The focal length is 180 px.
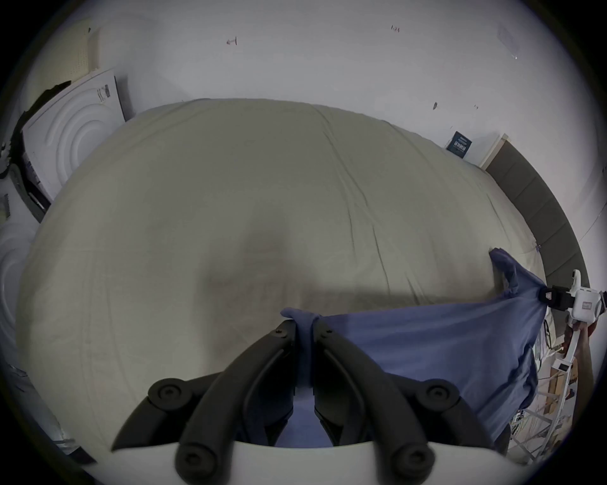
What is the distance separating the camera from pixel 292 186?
0.876 ft

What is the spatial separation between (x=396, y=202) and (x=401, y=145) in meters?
0.34

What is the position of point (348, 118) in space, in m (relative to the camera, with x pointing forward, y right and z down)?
(0.526, 0.158, -0.440)

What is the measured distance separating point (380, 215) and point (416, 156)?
1.245ft

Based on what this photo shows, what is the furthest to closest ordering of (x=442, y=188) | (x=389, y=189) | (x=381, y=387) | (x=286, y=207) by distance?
1. (x=442, y=188)
2. (x=389, y=189)
3. (x=286, y=207)
4. (x=381, y=387)

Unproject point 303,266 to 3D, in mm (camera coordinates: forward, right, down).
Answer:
(201, 0, 27)

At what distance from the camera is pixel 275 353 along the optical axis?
69 millimetres

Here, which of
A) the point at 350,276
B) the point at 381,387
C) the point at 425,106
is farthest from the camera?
the point at 425,106

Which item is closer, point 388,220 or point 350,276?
point 350,276

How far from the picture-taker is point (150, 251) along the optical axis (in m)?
0.17

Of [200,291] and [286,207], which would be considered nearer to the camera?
[200,291]

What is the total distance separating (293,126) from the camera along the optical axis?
1.315 ft

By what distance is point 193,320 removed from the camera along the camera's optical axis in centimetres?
14.9

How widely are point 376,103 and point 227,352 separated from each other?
0.99 m

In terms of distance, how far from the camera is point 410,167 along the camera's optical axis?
0.39m

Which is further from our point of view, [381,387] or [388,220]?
[388,220]

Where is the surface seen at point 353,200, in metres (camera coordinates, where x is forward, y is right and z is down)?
(0.273, 0.079, -0.066)

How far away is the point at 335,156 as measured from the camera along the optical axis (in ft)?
1.11

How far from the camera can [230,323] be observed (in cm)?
15.6

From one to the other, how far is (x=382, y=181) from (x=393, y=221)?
103 millimetres

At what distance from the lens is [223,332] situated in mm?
150

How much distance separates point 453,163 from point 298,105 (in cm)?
68.1

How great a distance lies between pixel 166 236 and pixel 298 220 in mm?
177
